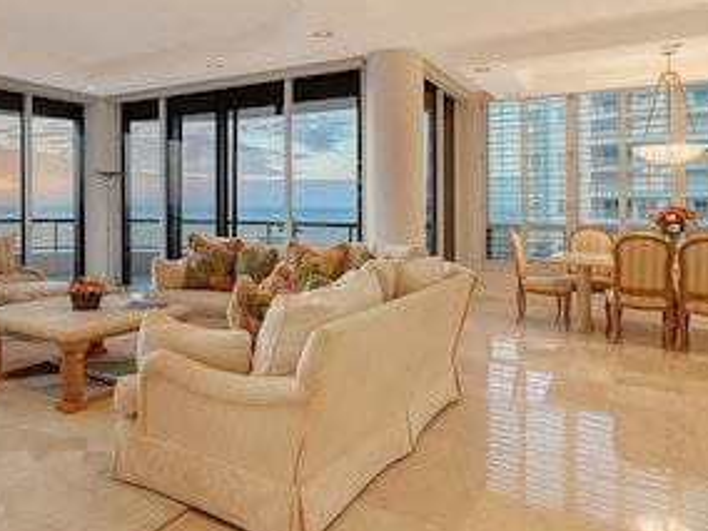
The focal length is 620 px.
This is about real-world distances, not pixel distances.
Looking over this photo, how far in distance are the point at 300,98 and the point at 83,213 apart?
146 inches

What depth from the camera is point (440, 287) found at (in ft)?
11.7

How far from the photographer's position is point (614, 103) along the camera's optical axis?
8172 millimetres

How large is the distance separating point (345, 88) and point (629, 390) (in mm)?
4226

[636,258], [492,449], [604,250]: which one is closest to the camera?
[492,449]

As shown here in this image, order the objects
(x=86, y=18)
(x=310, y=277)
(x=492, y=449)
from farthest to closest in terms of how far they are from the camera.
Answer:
(x=86, y=18) → (x=310, y=277) → (x=492, y=449)

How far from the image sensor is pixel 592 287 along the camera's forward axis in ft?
22.7

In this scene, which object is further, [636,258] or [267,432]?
[636,258]

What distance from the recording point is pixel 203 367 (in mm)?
2533

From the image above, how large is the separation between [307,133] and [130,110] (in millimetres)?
2917

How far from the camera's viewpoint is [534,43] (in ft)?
19.8

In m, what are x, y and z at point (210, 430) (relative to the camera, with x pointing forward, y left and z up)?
(2.50, 0.60, -0.66)

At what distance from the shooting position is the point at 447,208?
846 cm

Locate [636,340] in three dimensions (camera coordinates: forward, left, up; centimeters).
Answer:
(643, -254, -65)

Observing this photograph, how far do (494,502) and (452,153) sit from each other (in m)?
6.35

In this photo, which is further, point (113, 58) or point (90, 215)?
point (90, 215)

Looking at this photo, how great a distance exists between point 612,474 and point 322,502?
1.53 metres

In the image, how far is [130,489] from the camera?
267cm

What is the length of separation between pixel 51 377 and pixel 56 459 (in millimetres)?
1473

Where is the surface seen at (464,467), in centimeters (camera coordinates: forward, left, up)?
(323, -49, -96)

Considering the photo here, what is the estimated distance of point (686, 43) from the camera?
5743 millimetres

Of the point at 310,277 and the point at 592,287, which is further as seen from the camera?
the point at 592,287

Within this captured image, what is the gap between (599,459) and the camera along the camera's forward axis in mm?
3449
